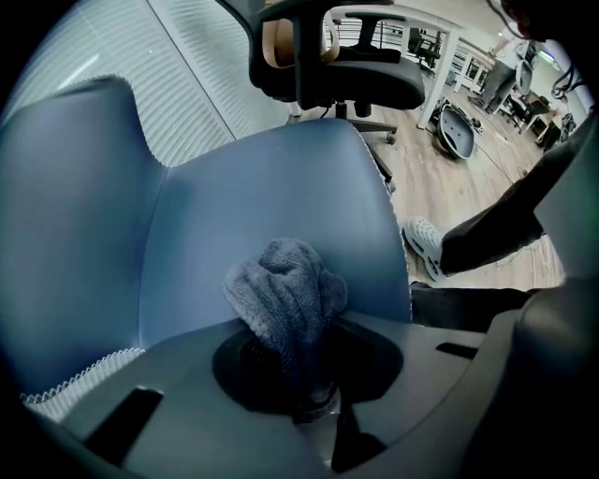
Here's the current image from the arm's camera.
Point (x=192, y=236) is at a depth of 159mm.
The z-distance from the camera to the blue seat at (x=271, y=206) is 147mm.
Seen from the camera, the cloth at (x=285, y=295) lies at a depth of 75mm.
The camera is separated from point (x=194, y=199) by 178mm.
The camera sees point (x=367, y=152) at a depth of 148mm.
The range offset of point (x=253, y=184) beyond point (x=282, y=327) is 93mm.
